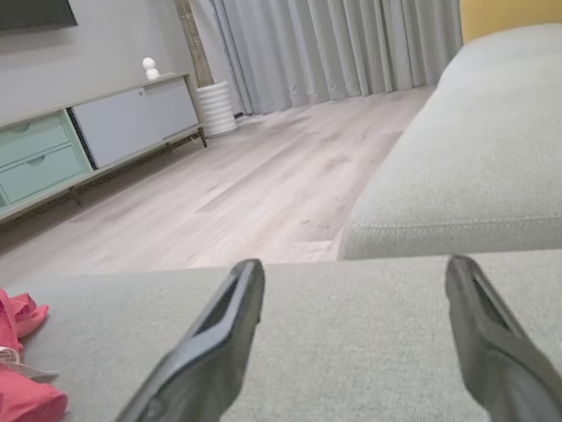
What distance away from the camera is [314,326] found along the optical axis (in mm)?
306

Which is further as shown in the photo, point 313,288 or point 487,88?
point 487,88

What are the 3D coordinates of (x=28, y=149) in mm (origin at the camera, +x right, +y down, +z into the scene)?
(-1081, -263, 2147)

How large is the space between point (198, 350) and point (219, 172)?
2.386 metres

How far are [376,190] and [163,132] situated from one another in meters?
2.395

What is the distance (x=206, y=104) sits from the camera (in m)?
3.331

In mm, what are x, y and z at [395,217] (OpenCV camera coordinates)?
(141, 8, 549)

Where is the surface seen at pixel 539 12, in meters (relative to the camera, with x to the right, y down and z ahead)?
(1.317, -1.022, 2.201)

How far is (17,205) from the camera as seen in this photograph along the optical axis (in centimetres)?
208.1

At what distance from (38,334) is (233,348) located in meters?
0.403

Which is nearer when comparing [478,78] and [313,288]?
[313,288]

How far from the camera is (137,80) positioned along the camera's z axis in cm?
316.3

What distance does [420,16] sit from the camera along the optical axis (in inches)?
128.15

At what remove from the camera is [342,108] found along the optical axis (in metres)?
3.319

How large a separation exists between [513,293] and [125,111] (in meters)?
2.560

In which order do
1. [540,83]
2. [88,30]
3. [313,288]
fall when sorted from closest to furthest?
[313,288]
[540,83]
[88,30]

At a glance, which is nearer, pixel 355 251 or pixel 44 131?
pixel 355 251

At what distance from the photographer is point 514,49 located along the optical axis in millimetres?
1526

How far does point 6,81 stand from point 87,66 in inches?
20.06

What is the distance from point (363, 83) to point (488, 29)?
1.327m

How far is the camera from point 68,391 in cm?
31.6

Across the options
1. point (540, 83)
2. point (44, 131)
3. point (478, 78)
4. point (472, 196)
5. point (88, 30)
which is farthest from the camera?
point (88, 30)

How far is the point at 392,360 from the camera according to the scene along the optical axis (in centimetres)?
24.8
